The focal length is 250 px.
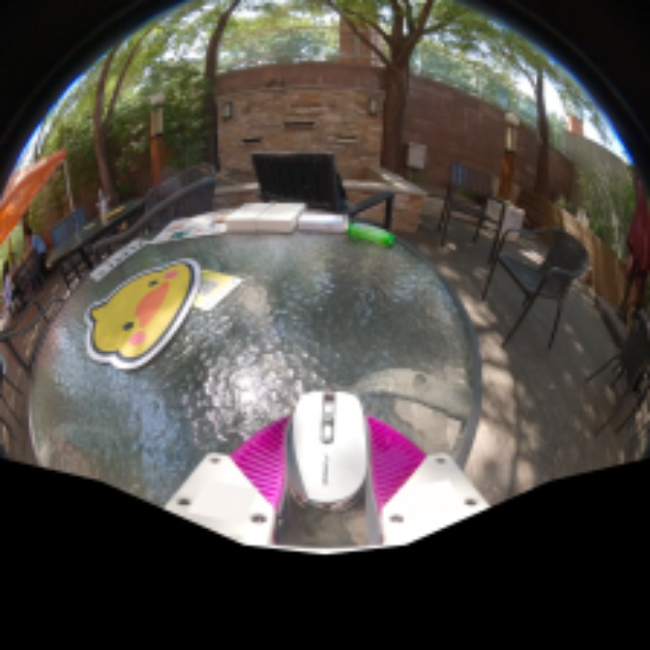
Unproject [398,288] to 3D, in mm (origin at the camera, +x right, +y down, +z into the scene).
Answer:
(107, -52, 356)

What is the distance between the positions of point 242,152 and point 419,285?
13.580 ft

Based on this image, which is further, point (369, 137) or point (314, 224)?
point (369, 137)

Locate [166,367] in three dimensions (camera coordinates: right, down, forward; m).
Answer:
(-0.172, 0.047, 0.234)

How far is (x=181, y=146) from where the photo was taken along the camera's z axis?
7.988 ft

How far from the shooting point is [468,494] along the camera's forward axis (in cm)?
7.4

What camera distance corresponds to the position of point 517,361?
117.8 cm

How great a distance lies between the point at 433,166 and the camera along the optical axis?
143.72 inches

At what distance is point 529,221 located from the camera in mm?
3579

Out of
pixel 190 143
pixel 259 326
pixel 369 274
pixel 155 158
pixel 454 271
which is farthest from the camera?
pixel 190 143

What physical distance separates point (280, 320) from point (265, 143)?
4081 mm

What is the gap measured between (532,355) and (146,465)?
1.83m

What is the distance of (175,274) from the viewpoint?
0.37 m

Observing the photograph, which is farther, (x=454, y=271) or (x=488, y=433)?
(x=454, y=271)

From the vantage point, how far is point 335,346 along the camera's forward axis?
0.27 metres

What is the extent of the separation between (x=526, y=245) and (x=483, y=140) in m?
2.37

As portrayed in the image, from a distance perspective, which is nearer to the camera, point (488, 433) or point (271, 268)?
point (271, 268)

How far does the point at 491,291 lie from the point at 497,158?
13.388 feet

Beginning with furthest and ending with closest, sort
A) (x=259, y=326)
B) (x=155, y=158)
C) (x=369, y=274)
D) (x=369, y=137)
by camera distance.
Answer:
(x=369, y=137)
(x=155, y=158)
(x=369, y=274)
(x=259, y=326)

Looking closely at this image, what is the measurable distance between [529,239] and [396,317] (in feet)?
15.05

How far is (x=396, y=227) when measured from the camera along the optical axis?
241.7 cm

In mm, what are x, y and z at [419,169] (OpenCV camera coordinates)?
(1688, -2776, 3715)

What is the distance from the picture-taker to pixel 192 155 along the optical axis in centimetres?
266.8
